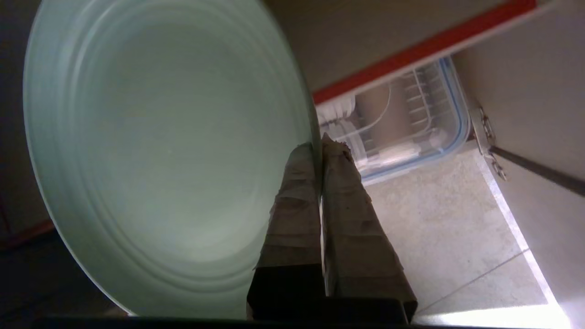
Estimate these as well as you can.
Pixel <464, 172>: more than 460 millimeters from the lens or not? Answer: yes
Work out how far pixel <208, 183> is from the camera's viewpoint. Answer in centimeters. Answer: 18.1 centimeters
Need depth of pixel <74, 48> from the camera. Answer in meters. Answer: 0.169 meters
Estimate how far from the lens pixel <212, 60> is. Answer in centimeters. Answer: 15.9 centimeters
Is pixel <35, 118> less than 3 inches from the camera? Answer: no
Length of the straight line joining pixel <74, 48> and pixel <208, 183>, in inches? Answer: 4.3 inches
